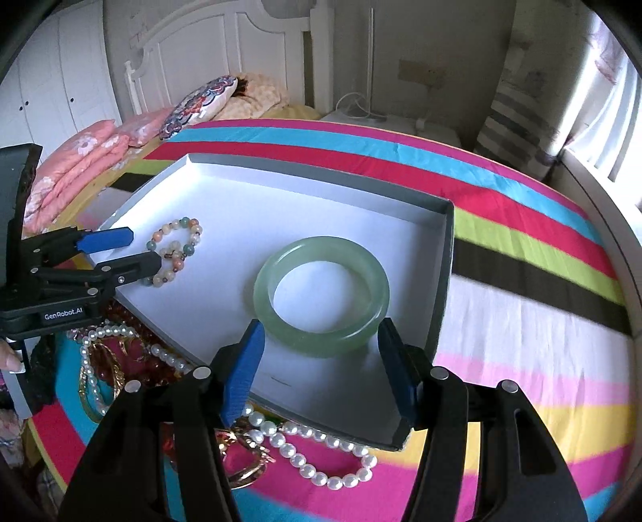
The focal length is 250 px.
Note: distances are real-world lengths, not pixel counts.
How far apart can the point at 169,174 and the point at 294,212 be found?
6.79 inches

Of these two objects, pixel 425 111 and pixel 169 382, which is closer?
pixel 169 382

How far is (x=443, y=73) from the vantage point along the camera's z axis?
2.059ft

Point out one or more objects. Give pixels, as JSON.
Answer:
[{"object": "multicoloured bead bracelet", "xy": [176, 252]}, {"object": "pale green jade bangle", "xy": [321, 295]}]

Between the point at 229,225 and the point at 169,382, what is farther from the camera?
the point at 229,225

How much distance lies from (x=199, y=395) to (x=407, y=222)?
184 mm

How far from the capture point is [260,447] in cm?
9.8

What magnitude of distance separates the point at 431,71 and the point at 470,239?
34.56 inches

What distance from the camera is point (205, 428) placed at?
5.0 centimetres

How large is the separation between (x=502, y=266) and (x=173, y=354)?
0.256 metres

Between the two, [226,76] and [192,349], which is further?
[226,76]

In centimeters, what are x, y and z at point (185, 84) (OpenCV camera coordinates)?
(-79.0, -104.7, 97.2)

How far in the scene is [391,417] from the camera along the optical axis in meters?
0.103

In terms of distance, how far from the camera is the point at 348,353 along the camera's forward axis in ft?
0.420

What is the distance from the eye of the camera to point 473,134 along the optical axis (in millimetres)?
755

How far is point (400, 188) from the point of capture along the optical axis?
0.186 m

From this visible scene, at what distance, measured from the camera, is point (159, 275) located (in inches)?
6.48

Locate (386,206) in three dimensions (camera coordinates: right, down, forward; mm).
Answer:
(53, -49, 196)
